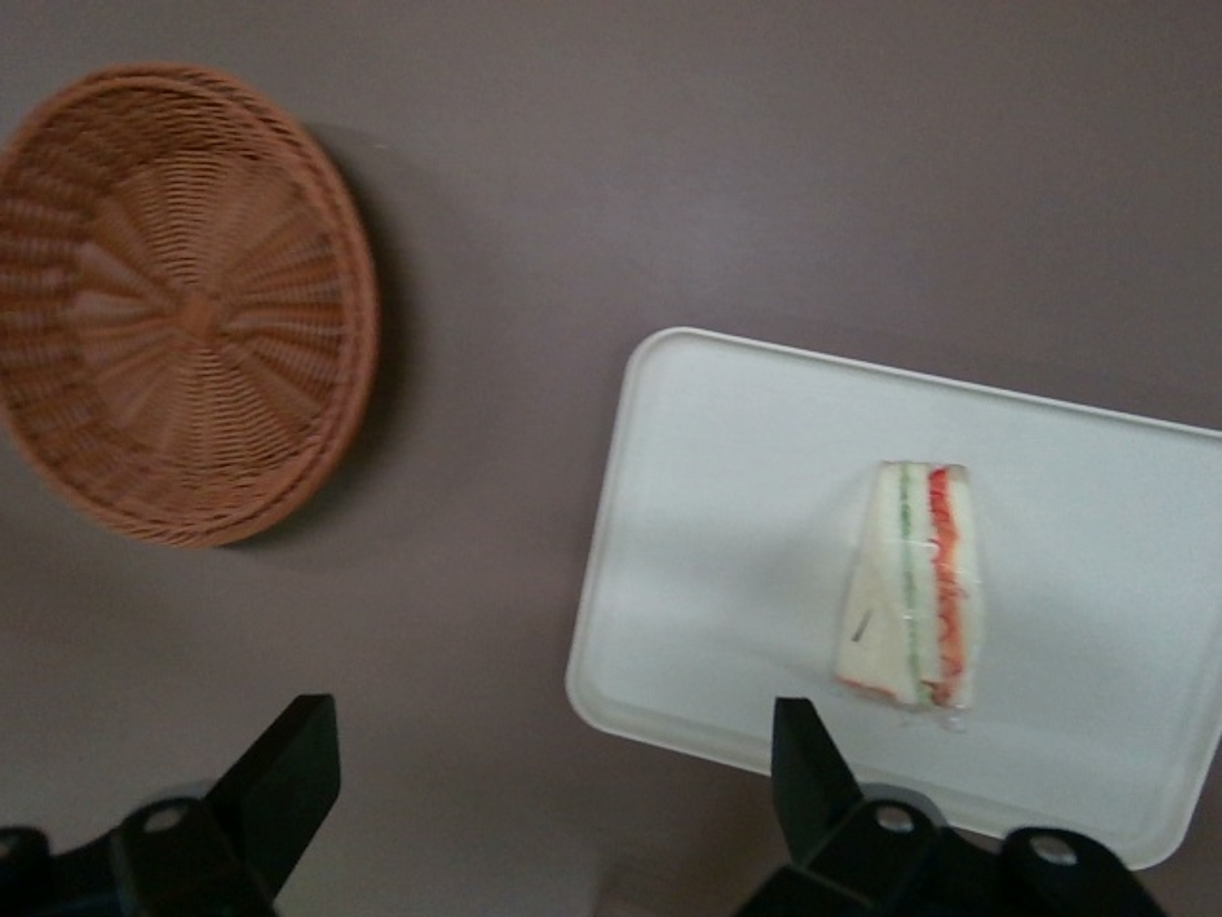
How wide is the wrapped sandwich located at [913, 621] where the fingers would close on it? about 7.1 centimeters
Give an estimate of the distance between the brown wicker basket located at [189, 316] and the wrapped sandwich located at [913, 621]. about 49.9 centimeters
